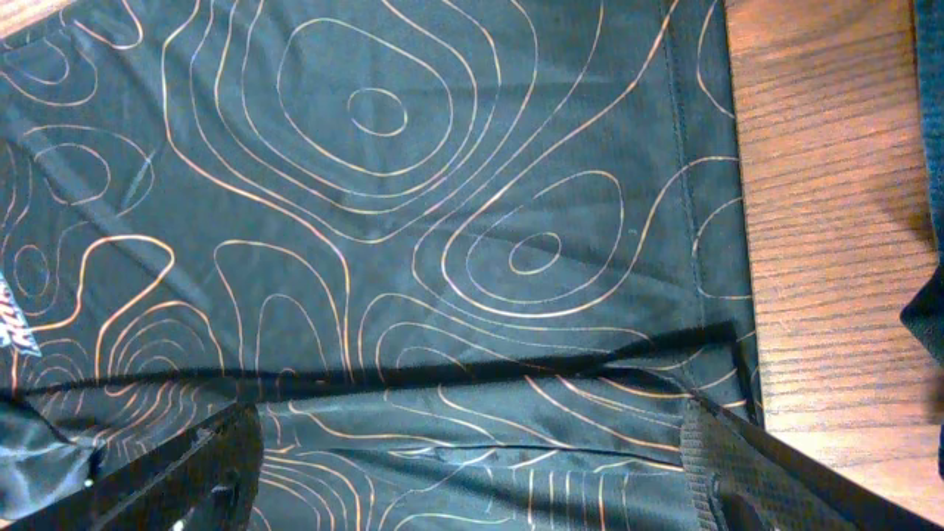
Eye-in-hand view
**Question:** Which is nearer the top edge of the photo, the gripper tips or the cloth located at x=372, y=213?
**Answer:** The cloth located at x=372, y=213 is nearer the top of the photo than the gripper tips.

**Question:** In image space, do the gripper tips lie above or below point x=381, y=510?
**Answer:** The gripper tips appear above point x=381, y=510 in the image.

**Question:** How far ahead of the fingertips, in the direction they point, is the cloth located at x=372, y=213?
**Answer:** The fingertips would draw level with the cloth located at x=372, y=213 after a forward move of 15.1 cm.

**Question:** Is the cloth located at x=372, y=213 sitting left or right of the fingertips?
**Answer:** For alignment with the cloth located at x=372, y=213, the direction of travel is left.

